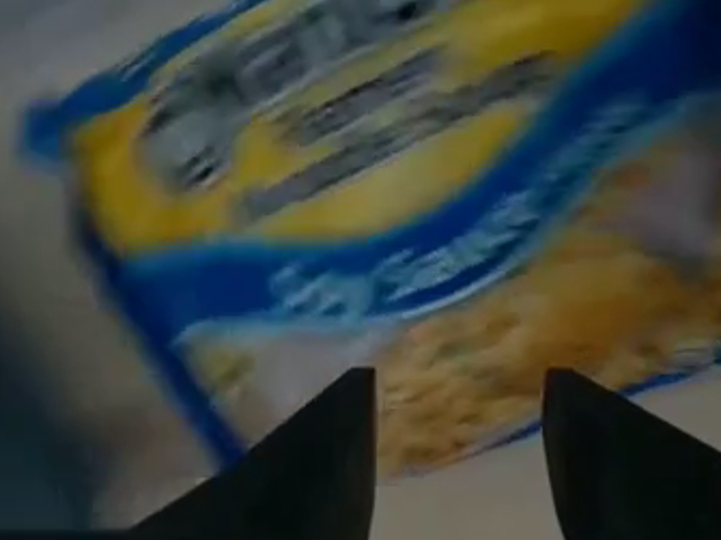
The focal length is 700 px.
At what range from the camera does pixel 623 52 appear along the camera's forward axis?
0.432 ft

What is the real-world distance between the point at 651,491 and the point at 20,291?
184mm

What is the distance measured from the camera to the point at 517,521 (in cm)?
20.4

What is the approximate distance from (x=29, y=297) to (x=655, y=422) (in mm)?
177

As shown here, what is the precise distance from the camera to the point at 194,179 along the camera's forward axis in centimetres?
15.1

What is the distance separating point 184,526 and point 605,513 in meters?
0.048

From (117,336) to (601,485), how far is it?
0.156 m

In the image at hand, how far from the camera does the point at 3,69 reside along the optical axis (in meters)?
0.179

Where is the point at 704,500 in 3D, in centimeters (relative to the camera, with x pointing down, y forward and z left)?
(2.2, 6.3, -3.2)

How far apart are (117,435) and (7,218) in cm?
7.1

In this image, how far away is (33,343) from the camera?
0.683 feet

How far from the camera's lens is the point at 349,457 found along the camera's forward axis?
0.079 meters

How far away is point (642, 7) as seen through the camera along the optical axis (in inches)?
5.11

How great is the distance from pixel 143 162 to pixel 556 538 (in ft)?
0.514

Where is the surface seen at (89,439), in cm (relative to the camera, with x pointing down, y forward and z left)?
(5.2, 21.7, 8.3)

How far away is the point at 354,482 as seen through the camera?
81mm

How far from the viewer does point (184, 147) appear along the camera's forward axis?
0.493ft

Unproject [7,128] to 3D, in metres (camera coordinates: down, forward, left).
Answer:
(-0.036, 0.185, 0.090)
